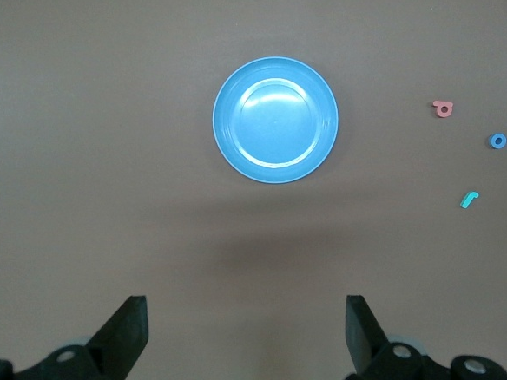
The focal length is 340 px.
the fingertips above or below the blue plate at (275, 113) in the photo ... below
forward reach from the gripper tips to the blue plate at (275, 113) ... 39.3 cm
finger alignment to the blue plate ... right: 2.0 cm, up: 12.9 cm
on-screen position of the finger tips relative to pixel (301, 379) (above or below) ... above
